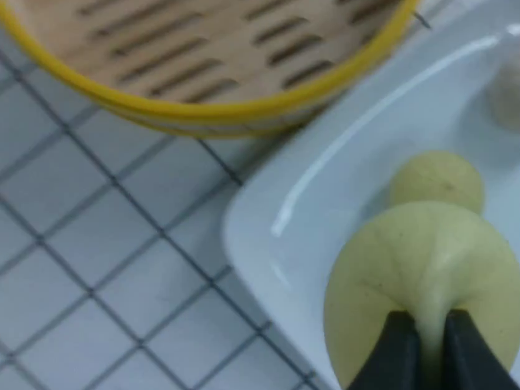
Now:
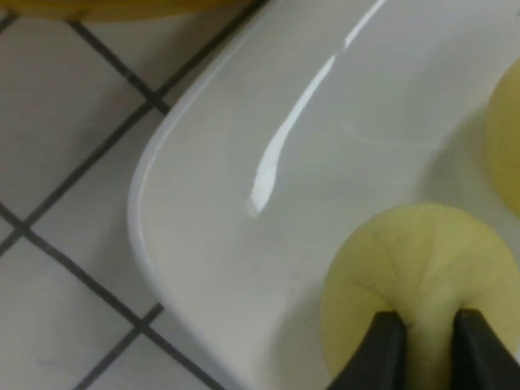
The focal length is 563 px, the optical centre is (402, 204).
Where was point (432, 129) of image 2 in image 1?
[363, 198]
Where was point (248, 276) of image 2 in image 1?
[270, 261]
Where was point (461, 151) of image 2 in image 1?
[376, 210]
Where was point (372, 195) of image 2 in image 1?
[332, 228]
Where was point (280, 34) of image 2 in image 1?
[296, 153]
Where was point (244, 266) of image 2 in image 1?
[269, 256]
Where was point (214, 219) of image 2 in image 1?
[258, 233]
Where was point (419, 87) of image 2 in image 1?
[358, 179]
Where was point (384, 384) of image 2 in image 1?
on the gripper
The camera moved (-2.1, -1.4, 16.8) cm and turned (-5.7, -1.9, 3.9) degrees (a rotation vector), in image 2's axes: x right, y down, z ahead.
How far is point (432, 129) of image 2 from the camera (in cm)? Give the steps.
In image 1: (363, 198)
Lens distortion: small
With the camera's turn undone = (363, 198) rotated by (5.7, 1.9, -3.9) degrees = (379, 144)
Parallax in x = 379 − 432 = -53 px
Pixels from centre = 379 − 402 = -23 px
Depth = (focal length × move right − pixels from centre × move ahead) / parallax = (563 × (-2.1) − (-23) × 16.8) / (-53) = (-1182.3 − (-386.4)) / (-53) = -795.9 / (-53) = 15.0 cm
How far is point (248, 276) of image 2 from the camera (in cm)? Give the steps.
In image 1: (270, 261)
Lens distortion: small
With the camera's turn undone = (270, 261) rotated by (5.7, 1.9, -3.9) degrees = (292, 213)
Parallax in y = 213 − 276 = -63 px
Pixels from centre = 213 − 204 = 9 px
Depth = (focal length × move down − pixels from centre × move ahead) / parallax = (563 × (-1.4) − 9 × 16.8) / (-63) = (-788.2 − 151.2) / (-63) = -939.4 / (-63) = 14.9 cm
